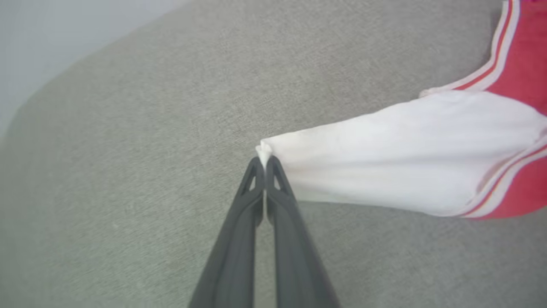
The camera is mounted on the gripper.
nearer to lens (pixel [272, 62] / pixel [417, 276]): Pixel [417, 276]
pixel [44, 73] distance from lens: 41 cm
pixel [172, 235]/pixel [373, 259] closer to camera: Pixel [373, 259]
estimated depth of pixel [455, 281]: 13 cm
